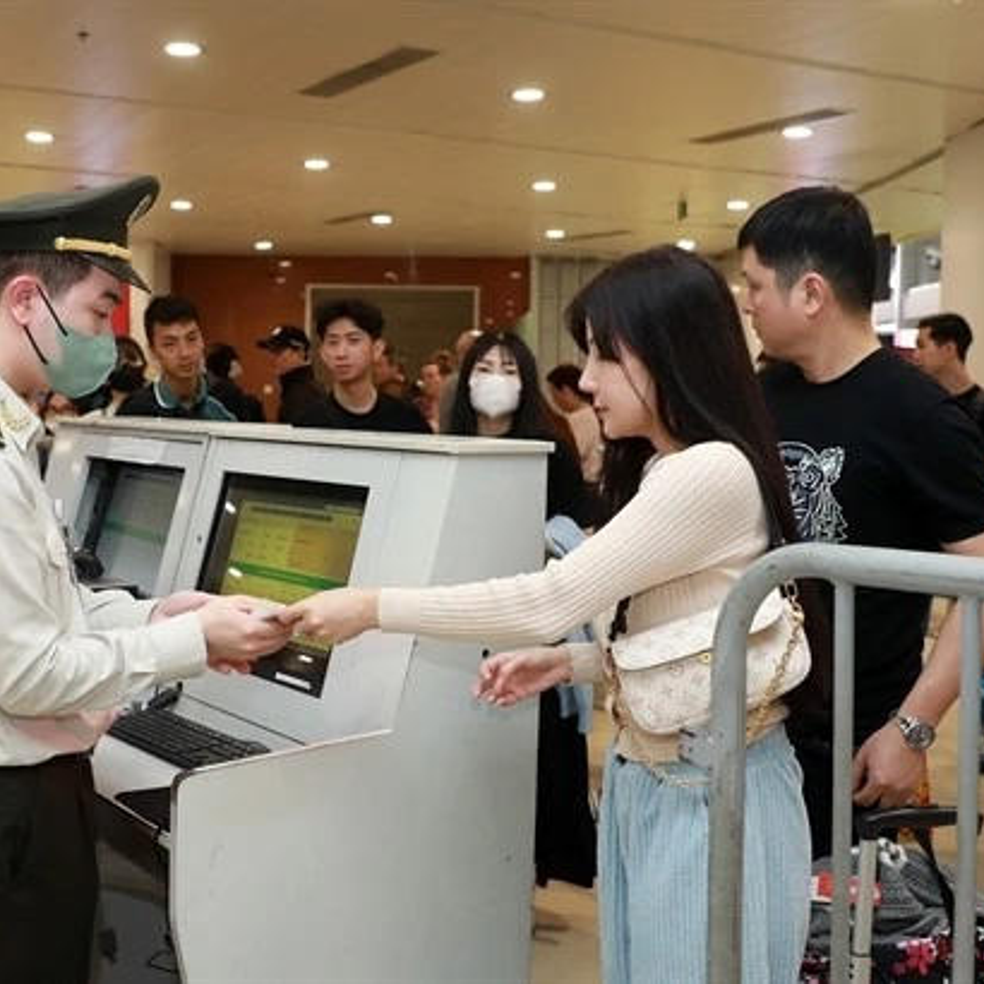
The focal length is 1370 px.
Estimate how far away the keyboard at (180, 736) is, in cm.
232.2
